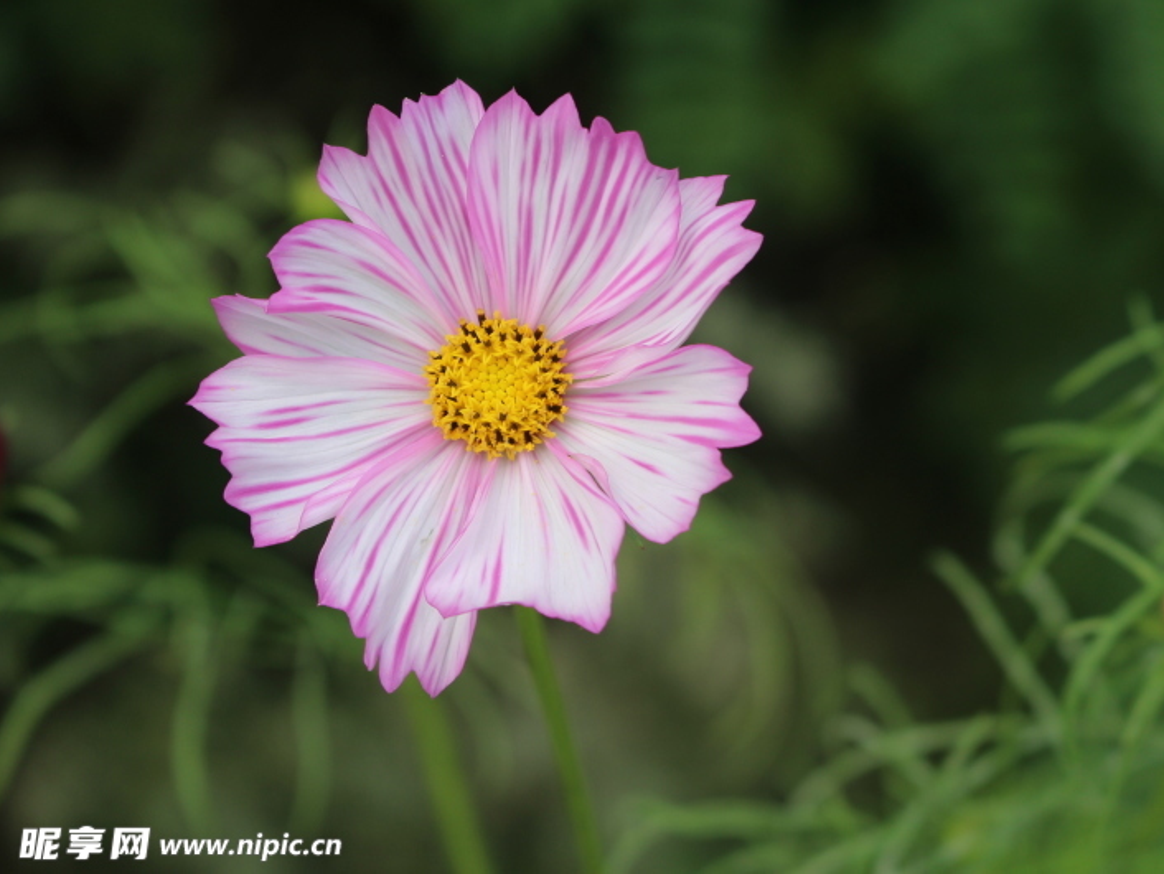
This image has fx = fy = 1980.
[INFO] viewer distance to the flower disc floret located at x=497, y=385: 0.240 meters
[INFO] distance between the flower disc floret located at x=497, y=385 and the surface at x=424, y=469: 0.018 meters
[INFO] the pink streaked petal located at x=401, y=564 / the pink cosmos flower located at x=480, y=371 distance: 0.025 meters
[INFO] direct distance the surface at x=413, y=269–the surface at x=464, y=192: 0.012 meters
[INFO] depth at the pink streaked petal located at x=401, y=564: 0.235 meters
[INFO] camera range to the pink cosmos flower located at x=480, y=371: 0.237 meters
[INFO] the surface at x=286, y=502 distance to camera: 0.233 meters
